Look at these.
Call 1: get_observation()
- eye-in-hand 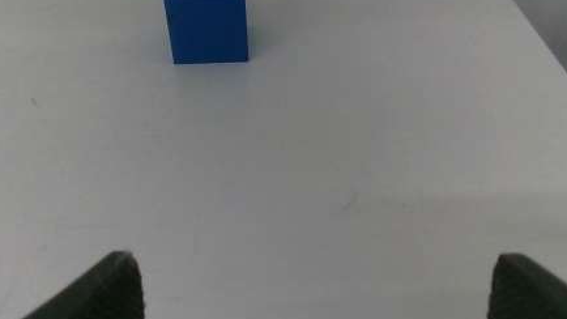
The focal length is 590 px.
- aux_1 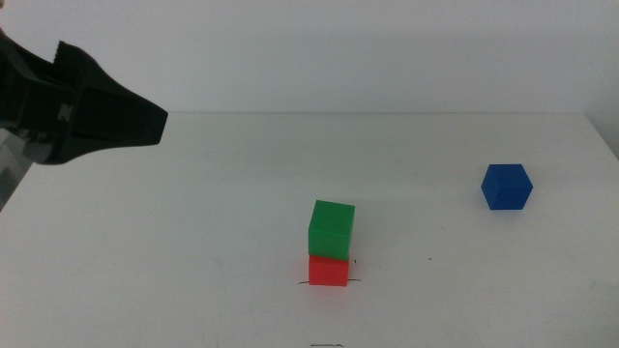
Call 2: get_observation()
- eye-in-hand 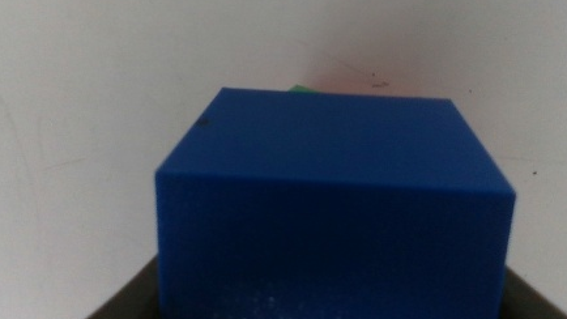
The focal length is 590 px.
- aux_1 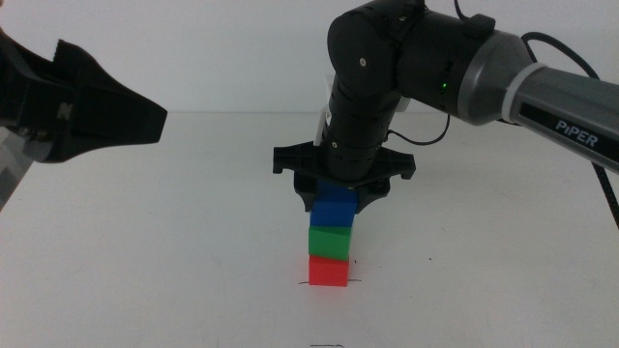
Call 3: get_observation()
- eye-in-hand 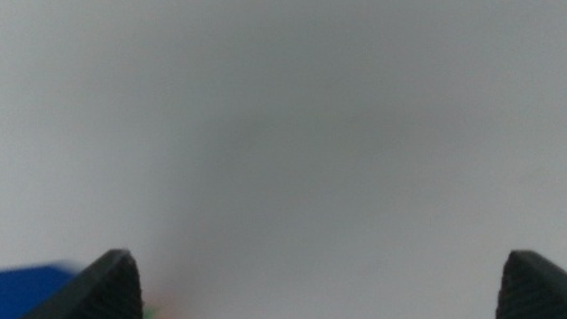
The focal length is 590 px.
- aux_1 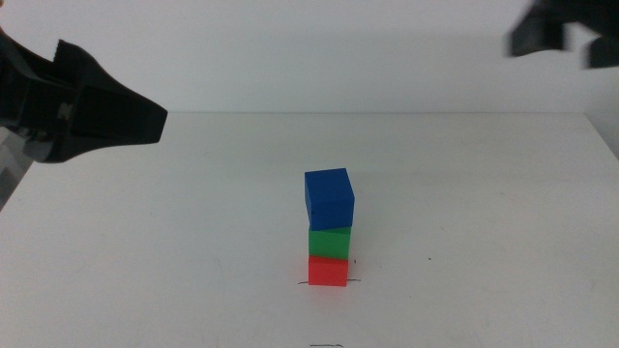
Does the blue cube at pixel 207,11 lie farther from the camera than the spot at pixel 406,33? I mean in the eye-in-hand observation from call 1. nope
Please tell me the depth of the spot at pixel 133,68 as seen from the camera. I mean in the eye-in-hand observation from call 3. The range from the camera to the spot at pixel 133,68 is 53.2 cm.
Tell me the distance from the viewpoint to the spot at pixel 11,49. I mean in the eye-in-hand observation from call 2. The estimated depth of the spot at pixel 11,49 from the camera is 23.3 cm.
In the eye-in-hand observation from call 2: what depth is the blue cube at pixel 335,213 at Along the camera's viewing axis, the blue cube at pixel 335,213 is 8.2 cm out.
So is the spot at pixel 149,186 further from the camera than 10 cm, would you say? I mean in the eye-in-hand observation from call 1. yep
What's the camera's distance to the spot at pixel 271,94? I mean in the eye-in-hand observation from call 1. Along the camera's viewing axis, the spot at pixel 271,94 is 36.7 cm out.
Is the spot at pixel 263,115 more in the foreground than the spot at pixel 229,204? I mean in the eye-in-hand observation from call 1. nope
